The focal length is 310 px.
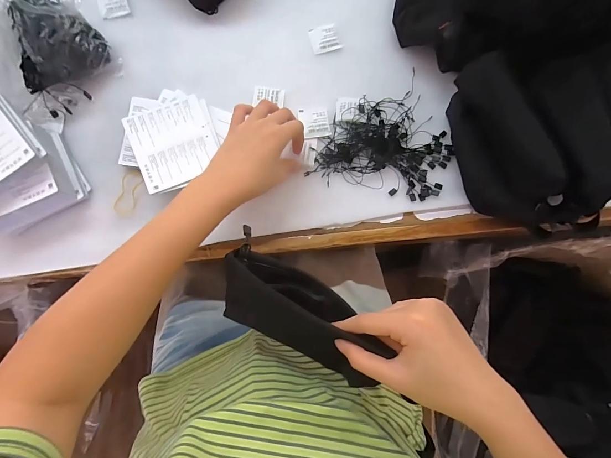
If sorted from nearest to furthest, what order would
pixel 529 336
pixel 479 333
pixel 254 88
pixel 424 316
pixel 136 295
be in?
pixel 424 316
pixel 136 295
pixel 254 88
pixel 479 333
pixel 529 336

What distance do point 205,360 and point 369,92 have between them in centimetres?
40.9

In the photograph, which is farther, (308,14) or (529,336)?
(529,336)

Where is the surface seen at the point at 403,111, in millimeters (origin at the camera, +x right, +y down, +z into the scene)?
(132, -159, 422)

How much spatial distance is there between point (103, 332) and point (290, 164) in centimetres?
24.6

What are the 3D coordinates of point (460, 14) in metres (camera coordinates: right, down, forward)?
(0.185, -0.257, 0.374)

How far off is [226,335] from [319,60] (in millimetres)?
394

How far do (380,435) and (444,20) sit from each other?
46.5 centimetres

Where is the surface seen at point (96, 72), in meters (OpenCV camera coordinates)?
(-0.262, -0.197, 0.391)

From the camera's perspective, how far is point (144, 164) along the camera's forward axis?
1.173ft

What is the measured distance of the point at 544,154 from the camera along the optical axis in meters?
0.350

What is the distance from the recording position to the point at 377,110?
0.417 meters

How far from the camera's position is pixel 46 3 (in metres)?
0.347

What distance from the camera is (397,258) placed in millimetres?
734

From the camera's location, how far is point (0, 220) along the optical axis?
33.5cm

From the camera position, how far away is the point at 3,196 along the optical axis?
12.76 inches

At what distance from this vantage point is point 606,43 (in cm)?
32.4

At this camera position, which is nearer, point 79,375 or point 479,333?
point 79,375

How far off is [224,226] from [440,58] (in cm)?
34.8

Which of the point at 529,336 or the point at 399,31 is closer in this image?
the point at 399,31

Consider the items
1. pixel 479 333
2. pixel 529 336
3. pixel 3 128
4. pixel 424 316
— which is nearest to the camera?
pixel 424 316

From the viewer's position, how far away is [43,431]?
0.212 metres

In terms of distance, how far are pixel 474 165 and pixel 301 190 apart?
0.215 meters
